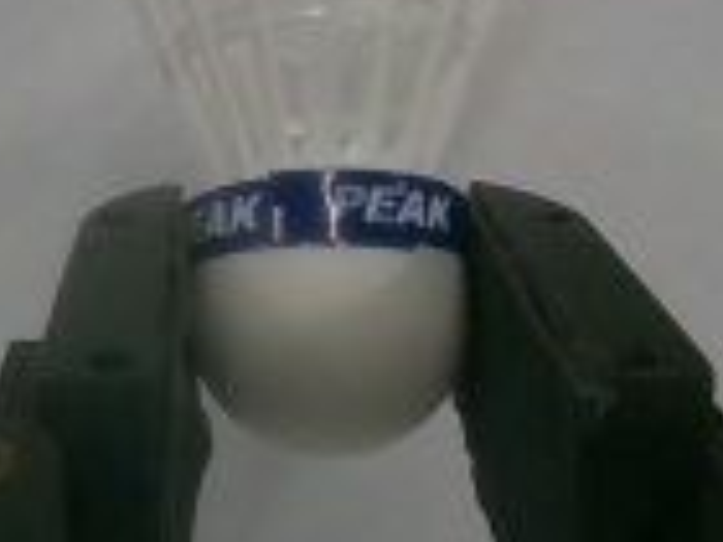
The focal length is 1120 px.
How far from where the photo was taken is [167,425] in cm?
7.4

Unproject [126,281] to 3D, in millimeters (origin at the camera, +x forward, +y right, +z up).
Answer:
(85, -18, -1)

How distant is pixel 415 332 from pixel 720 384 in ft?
0.384

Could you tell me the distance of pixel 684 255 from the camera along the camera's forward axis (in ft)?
0.675

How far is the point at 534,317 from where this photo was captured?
0.086 metres

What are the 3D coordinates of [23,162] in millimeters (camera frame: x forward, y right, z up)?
(163, -51, 16)

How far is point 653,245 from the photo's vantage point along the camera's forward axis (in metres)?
0.204

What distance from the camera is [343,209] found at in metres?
0.091

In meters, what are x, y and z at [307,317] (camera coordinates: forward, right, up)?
(0.090, -0.005, -0.004)

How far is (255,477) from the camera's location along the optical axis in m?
0.157

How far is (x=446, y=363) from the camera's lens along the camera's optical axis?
9.7 centimetres

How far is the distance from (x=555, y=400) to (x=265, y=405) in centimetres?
2.4

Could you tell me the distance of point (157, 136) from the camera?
173 mm

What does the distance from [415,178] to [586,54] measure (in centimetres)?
13.2

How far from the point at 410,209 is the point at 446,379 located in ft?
0.050

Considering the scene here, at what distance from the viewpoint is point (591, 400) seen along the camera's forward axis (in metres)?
0.077
